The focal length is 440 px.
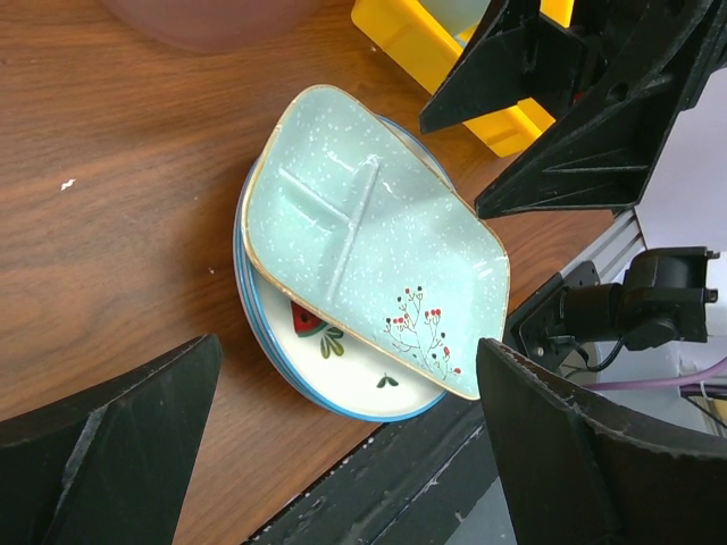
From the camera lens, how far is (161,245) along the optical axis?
259 millimetres

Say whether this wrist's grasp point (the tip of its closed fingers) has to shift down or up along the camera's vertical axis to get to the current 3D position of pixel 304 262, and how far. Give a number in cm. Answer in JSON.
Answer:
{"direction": "up", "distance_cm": 3.2}

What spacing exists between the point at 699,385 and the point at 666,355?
67 mm

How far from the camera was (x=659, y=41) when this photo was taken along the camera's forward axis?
0.541 ft

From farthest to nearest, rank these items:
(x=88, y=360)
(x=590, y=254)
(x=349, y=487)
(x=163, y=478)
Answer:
(x=590, y=254)
(x=349, y=487)
(x=88, y=360)
(x=163, y=478)

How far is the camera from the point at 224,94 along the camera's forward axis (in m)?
0.297

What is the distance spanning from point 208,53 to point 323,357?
0.216 meters

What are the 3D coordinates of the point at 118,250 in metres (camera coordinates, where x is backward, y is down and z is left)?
(-0.244, -0.014, 0.140)

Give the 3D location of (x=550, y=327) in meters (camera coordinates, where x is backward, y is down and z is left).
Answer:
(-0.481, 0.056, -0.196)

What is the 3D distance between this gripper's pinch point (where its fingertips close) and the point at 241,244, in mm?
107

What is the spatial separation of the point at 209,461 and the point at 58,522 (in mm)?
203

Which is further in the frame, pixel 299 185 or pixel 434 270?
pixel 434 270

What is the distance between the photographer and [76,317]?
22.7cm

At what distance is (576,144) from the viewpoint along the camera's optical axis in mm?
200

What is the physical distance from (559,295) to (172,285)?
0.409 meters

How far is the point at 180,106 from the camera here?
0.911ft

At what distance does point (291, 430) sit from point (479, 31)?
0.892ft

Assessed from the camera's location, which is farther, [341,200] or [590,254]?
[590,254]

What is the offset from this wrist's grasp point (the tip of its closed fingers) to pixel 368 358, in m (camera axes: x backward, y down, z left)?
(-0.134, 0.028, -0.007)

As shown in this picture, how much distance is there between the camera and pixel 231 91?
301mm

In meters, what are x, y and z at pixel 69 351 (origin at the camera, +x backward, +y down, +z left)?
(-0.224, 0.038, 0.154)

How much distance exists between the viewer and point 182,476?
0.118 m

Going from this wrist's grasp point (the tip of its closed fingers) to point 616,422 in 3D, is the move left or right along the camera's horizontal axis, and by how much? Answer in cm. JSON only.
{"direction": "right", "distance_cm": 5.2}

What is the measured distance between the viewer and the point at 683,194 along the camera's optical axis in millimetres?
641

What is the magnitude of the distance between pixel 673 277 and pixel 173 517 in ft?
1.453

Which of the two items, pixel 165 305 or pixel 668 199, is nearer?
pixel 165 305

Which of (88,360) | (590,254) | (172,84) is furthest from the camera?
(590,254)
